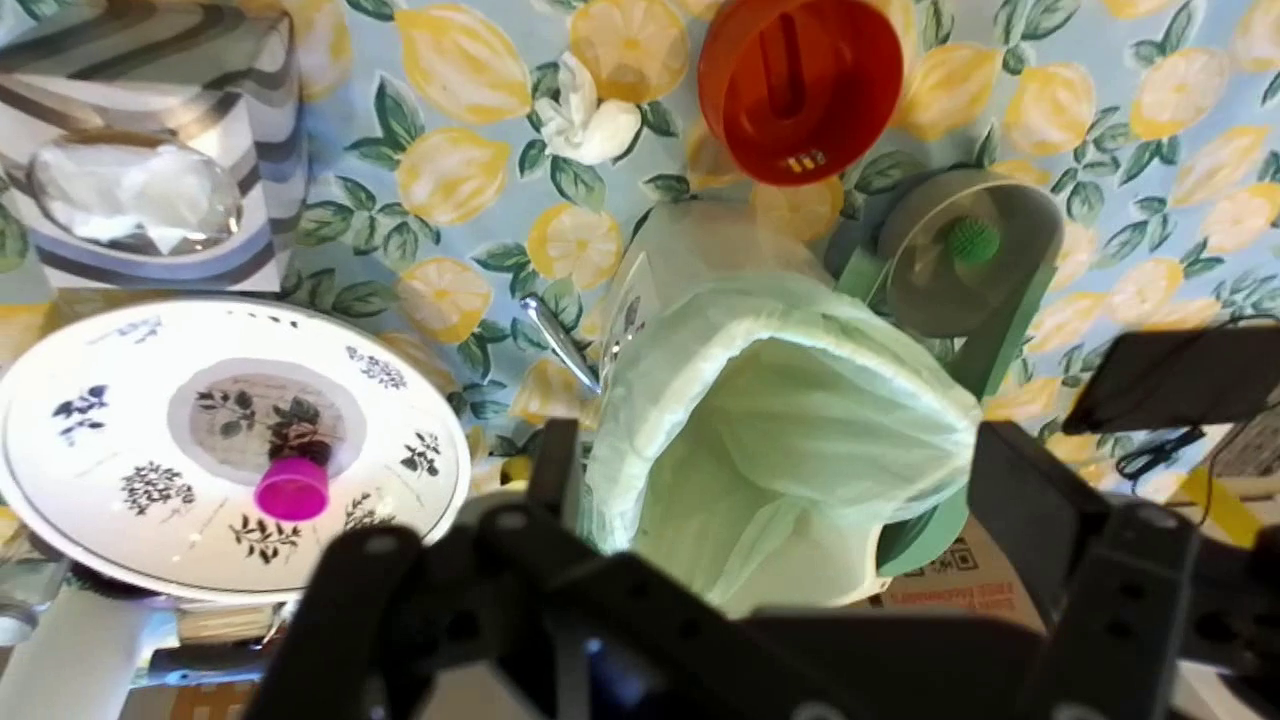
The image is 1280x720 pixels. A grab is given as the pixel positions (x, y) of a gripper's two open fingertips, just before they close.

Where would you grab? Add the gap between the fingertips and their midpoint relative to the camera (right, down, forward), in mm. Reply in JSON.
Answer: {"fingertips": [[555, 172], [627, 68]], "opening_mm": 86, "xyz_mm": [-36, -162, 498]}

